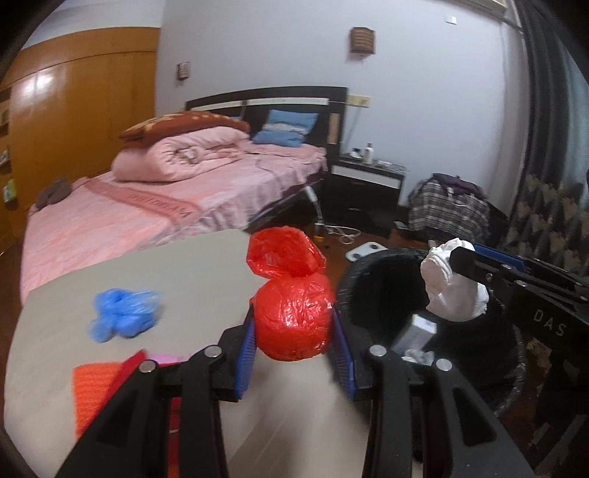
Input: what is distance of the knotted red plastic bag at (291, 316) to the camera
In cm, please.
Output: ~10.1 centimeters
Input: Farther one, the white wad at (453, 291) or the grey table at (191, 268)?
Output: the grey table
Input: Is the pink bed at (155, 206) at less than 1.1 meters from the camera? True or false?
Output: true
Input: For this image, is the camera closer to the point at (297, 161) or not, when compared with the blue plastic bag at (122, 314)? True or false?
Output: false
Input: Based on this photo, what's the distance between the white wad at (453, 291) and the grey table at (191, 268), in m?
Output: ~0.363 meters
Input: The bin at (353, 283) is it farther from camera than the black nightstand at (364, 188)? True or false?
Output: false
